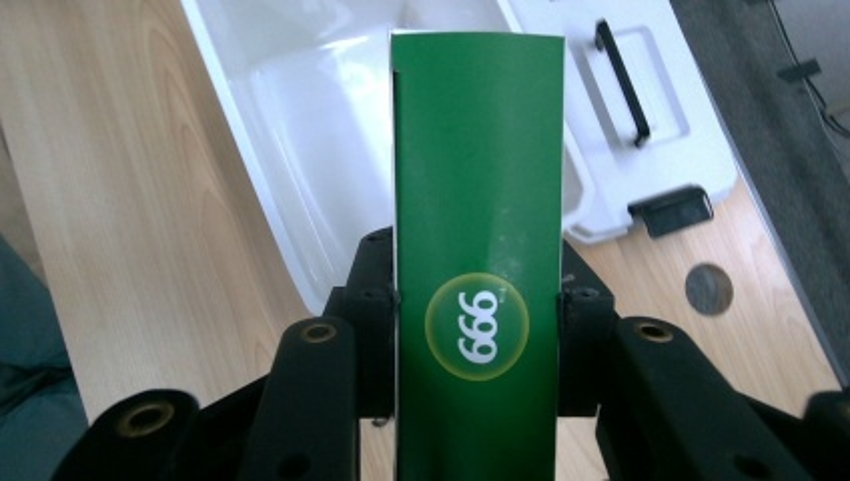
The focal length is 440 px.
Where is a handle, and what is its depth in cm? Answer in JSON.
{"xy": [606, 45], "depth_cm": 35.2}
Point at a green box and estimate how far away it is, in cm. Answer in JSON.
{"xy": [476, 81], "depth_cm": 7.4}
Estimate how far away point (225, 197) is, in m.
0.350
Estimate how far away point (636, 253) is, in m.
0.392
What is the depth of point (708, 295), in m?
0.396
